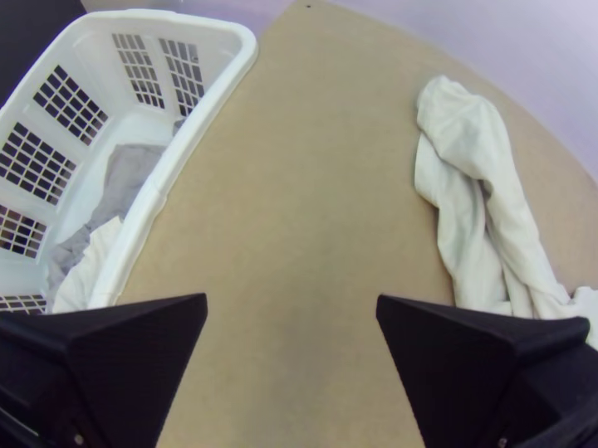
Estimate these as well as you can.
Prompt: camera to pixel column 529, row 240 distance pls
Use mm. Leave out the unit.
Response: 221

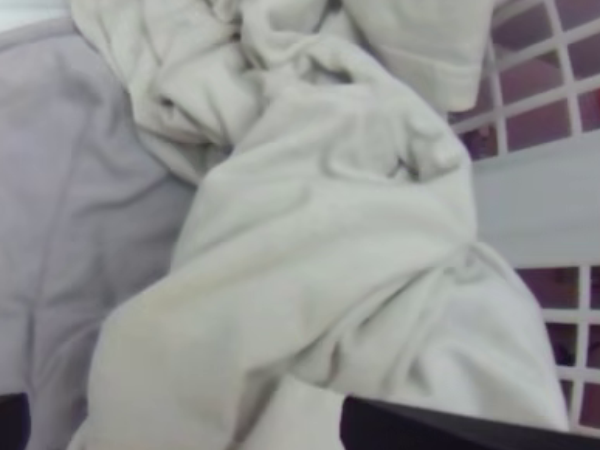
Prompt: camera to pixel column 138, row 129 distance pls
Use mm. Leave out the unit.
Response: 209

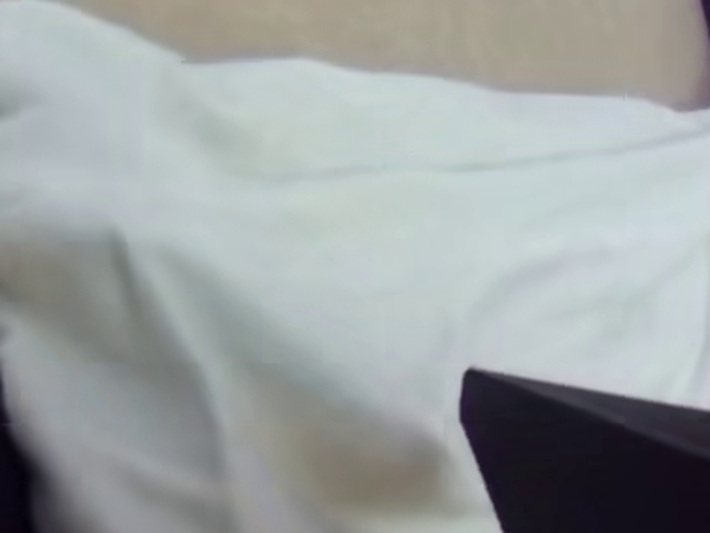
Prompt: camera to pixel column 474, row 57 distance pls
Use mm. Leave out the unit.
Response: 198

